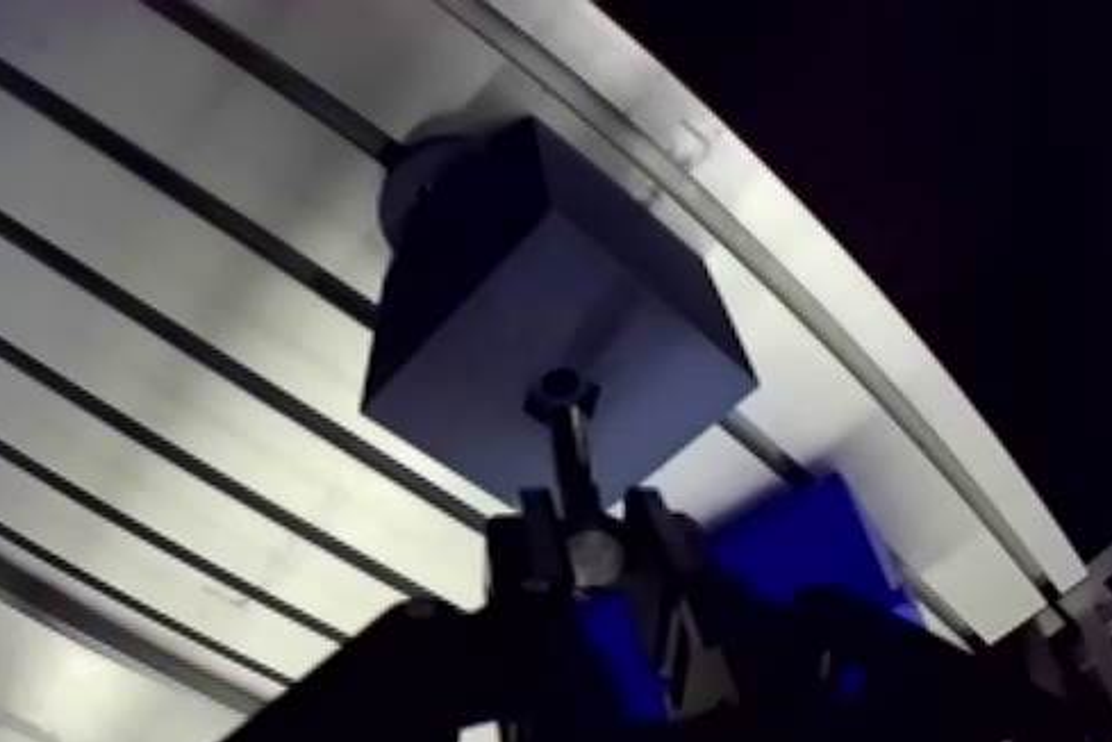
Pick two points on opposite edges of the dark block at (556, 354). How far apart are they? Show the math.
True size ≈ 10.2 cm
Edge pixels: (406, 226), (672, 453)
Size in the image = √((672 - 406)² + (453 - 226)²) = 350 px
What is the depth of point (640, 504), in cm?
16.6
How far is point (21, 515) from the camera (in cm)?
36.0
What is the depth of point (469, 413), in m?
0.223
